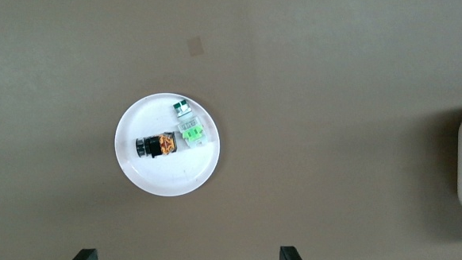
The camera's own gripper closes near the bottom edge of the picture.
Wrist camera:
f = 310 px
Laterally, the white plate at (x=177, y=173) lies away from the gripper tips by 5.1 cm to the left.
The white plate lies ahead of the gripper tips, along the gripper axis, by 40.1 cm.
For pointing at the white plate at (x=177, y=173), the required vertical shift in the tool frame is down.
